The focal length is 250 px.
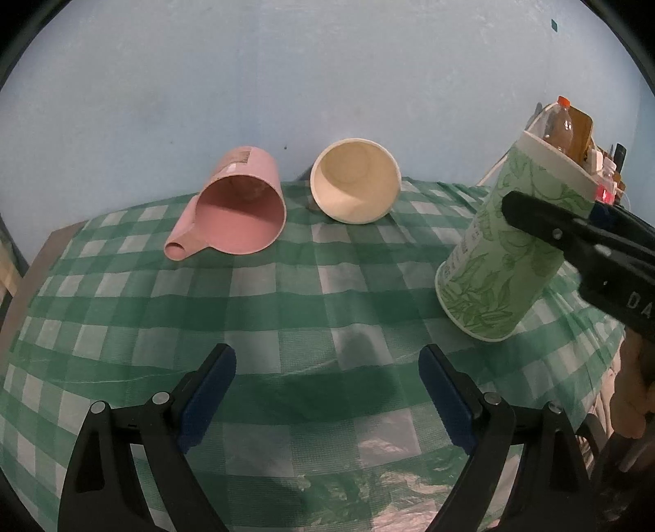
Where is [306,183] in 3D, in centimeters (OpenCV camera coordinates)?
(-2.4, -12.1, 31.3)

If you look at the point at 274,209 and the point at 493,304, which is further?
the point at 274,209

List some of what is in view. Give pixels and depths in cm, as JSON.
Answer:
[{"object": "orange paper cup", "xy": [354, 180], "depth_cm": 26.1}, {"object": "pink mug", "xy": [242, 205], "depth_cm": 24.8}, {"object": "tablecloth", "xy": [287, 295], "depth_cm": 18.0}]

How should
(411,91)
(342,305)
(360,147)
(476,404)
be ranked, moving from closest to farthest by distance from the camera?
(476,404) < (342,305) < (360,147) < (411,91)

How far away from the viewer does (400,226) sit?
0.262m

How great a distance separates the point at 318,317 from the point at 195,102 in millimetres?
268

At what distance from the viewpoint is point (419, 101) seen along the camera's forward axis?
271mm

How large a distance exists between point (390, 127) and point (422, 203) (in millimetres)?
116

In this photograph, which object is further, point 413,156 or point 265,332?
point 413,156

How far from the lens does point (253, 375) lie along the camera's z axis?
0.135 metres

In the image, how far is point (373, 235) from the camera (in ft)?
0.795

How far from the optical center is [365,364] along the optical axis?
0.482ft

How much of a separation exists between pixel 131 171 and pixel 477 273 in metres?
0.381

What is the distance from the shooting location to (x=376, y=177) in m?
0.244

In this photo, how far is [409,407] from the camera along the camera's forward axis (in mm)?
127

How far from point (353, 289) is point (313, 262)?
4.1 cm

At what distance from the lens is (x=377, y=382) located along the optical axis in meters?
0.138

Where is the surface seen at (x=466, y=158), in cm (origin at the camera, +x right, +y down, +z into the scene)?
(25.0, -20.8, 35.7)
